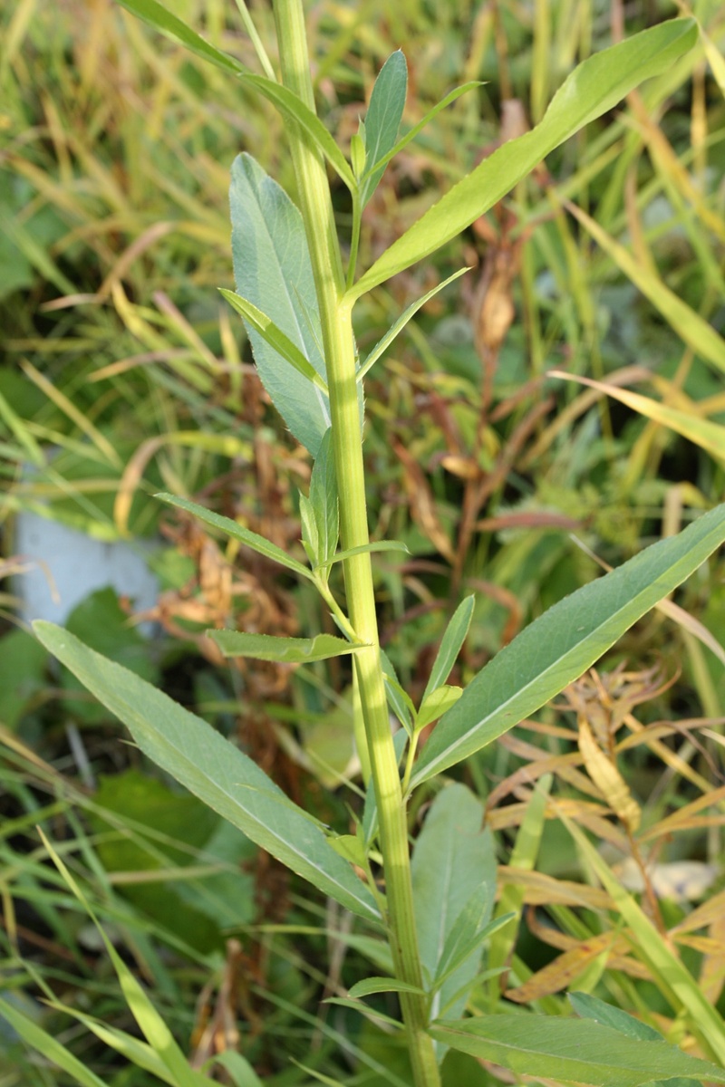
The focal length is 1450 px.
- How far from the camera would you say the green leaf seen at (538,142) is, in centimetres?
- 31.3 cm
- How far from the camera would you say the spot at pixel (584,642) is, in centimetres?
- 37.5 cm
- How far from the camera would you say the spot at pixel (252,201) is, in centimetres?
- 38.9 cm
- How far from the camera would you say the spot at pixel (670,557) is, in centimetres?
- 37.6 cm
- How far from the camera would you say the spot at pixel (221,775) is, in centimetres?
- 39.7 cm
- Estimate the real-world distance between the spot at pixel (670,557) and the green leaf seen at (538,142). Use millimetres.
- 118 mm
